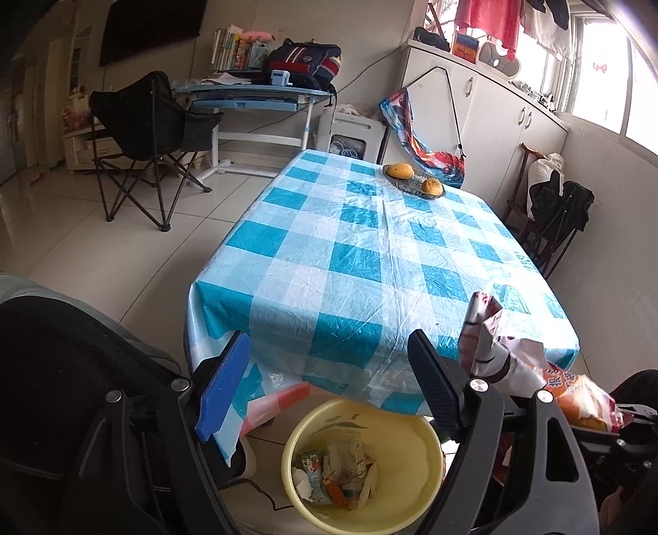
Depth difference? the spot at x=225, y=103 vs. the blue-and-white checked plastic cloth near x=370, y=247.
About 26.6 inches.
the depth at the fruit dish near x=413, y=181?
About 21.5 inches.
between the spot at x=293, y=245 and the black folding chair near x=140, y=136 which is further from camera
The black folding chair near x=140, y=136.
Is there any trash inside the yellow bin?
Yes, there are some wrappers and other scraps in the bin.
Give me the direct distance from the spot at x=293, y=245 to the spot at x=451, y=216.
About 12.8 inches.
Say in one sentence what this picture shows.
A gripper holds a crumpled snack wrapper near a yellow trash bin, beside a table with a checked cover in a tiled room.
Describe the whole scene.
A table with a blue and white checked cover stands in the middle of a bright tiled room, with a small plate of food near its far edge. Behind it are a desk with books and a bag on it, a black folding chair, and white cabinets under a window where clothes hang. In the foreground, black grippers reach in around a yellow bin, and one holds a crumpled wrapper.
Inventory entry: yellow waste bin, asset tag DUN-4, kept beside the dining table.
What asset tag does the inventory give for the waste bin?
The waste bin's asset tag is DUN-4.
